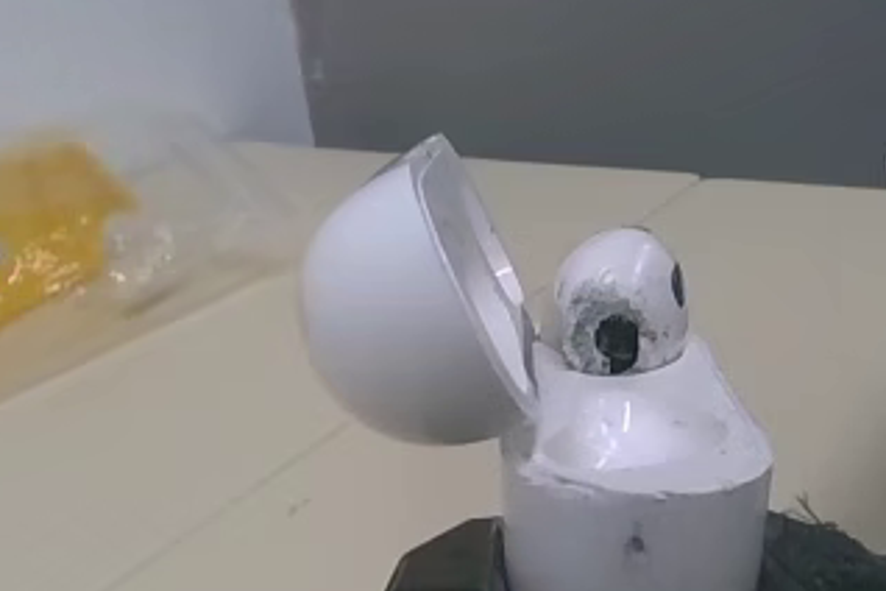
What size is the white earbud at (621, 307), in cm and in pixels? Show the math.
True span ≈ 1.1 cm
Edge pixels: (621, 229), (621, 372)
Apparent span = 372 - 229 = 143 px
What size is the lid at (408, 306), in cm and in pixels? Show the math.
True span ≈ 2.0 cm
Edge pixels: (357, 194), (470, 440)
Apparent span = √((470 - 357)² + (440 - 194)²) = 271 px
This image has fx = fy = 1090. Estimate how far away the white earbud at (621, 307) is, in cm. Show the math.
Depth = focal length × true span / apparent span = 1090 × 1.1 / 143 = 8.4 cm
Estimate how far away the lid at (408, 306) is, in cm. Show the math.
Depth = focal length × true span / apparent span = 1090 × 2.0 / 271 = 8.0 cm
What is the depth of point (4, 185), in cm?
50.8
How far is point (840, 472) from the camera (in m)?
0.332
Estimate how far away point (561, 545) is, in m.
0.078
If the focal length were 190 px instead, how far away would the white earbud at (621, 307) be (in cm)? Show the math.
Depth = focal length × true span / apparent span = 190 × 1.1 / 143 = 1.5 cm
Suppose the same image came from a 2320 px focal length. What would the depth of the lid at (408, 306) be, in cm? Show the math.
Depth = focal length × true span / apparent span = 2320 × 2.0 / 271 = 17.1 cm
